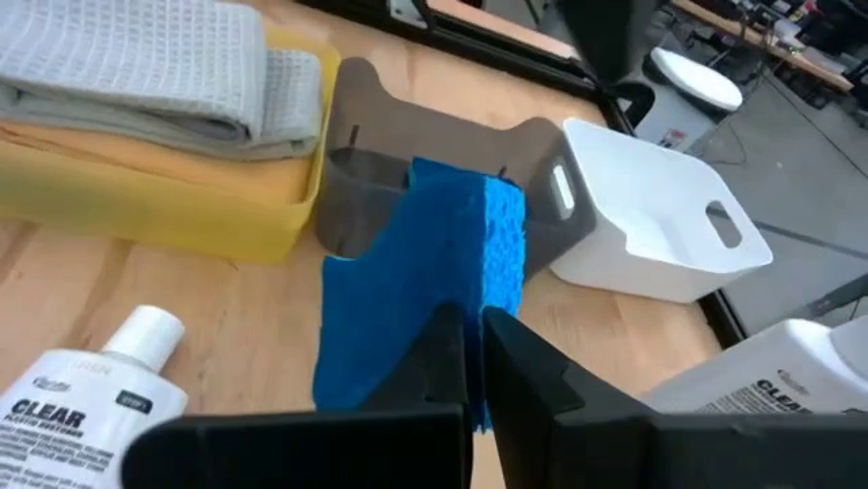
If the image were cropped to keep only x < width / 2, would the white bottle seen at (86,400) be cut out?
no

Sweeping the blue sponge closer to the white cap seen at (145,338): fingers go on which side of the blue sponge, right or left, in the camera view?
right

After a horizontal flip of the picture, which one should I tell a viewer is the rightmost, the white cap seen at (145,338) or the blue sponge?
the white cap

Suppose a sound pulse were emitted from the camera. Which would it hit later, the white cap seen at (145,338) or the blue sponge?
the white cap

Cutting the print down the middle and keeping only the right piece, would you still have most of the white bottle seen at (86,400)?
no

